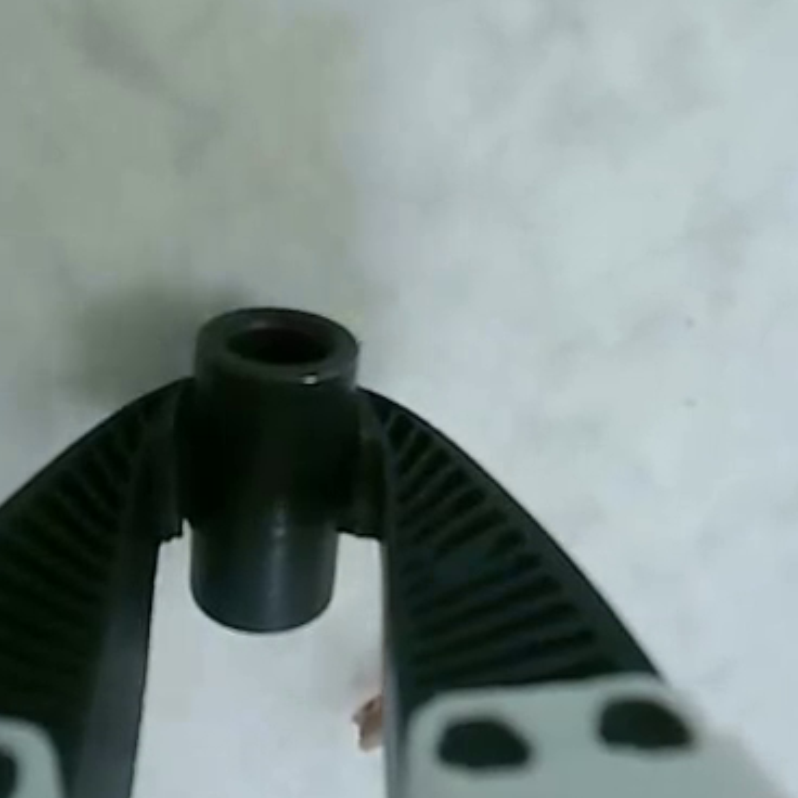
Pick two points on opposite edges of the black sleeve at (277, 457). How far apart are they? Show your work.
Physical size ≈ 4.2 cm
Endpoints: (277, 309), (277, 632)
Size in pixels = 632 - 309 = 323 px
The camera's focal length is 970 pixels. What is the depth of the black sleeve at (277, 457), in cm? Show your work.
Depth = focal length · physical size / size in pixels = 970 · 4.2 / 323 = 12.6 cm
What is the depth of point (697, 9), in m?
0.128
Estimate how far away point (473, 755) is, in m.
0.073
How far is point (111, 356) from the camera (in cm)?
13.2
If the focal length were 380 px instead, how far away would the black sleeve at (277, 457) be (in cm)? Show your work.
Depth = focal length · physical size / size in pixels = 380 · 4.2 / 323 = 4.9 cm
